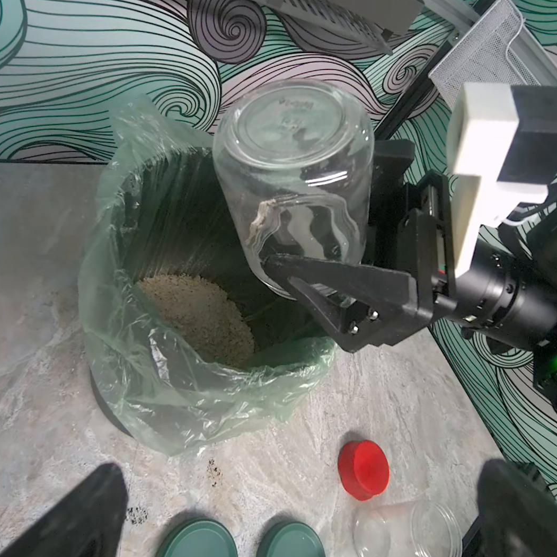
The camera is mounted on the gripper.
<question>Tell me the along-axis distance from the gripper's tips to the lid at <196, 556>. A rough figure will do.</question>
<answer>14 centimeters</answer>
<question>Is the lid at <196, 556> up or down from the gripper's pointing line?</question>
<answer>down</answer>
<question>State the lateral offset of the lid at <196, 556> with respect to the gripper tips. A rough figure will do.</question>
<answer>left 11 centimeters</answer>
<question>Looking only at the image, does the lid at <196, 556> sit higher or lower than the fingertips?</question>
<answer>lower</answer>
